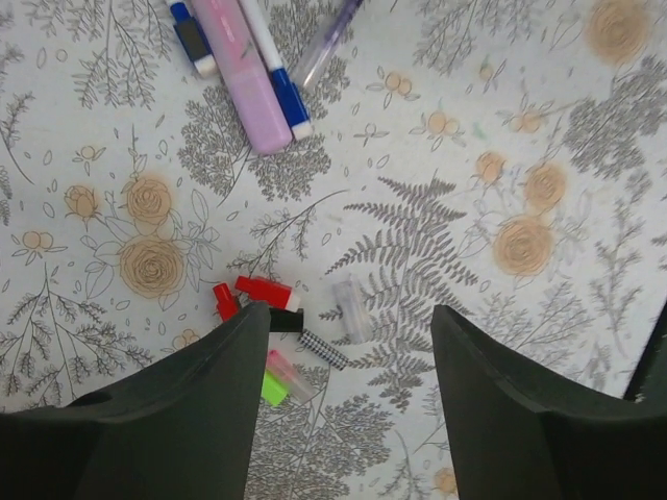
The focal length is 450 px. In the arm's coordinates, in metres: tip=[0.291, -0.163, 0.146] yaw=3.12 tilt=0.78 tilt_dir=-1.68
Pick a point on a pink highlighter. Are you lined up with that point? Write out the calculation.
Pink highlighter: pixel (219, 28)
Spot straight below the gripper: (336, 263)
Offset right in the picture ≈ -0.066 m
Offset up in the picture ≈ 0.133 m
Picture right, in the arm's axes = (cos(yaw), sin(yaw)) = (cos(3.12), sin(3.12)) = (-1.000, 0.022)
Picture up, in the arm's axes = (-sin(yaw), cos(yaw)) = (-0.022, -1.000)
Move = offset right × picture right + offset up × picture up = -0.066 × (-1.000, 0.022) + 0.133 × (-0.022, -1.000) = (0.063, -0.134) m
Goal = tip + move = (0.291, -0.163) + (0.063, -0.134) = (0.354, -0.297) m
Distance to move = √(0.063² + (-0.134)²) = 0.148 m
Lined up (within 0.02 m)? 0.148 ≥ 0.02, so no
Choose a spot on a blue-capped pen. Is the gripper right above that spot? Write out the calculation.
Blue-capped pen: pixel (283, 88)
Spot straight below the gripper: (336, 263)
Offset right in the picture ≈ -0.031 m
Offset up in the picture ≈ 0.103 m
Picture right, in the arm's axes = (cos(yaw), sin(yaw)) = (cos(3.12), sin(3.12)) = (-1.000, 0.022)
Picture up, in the arm's axes = (-sin(yaw), cos(yaw)) = (-0.022, -1.000)
Move = offset right × picture right + offset up × picture up = -0.031 × (-1.000, 0.022) + 0.103 × (-0.022, -1.000) = (0.029, -0.104) m
Goal = tip + move = (0.291, -0.163) + (0.029, -0.104) = (0.320, -0.267) m
Distance to move = √(0.029² + (-0.104)²) = 0.108 m
Lined up (within 0.02 m)? 0.108 ≥ 0.02, so no
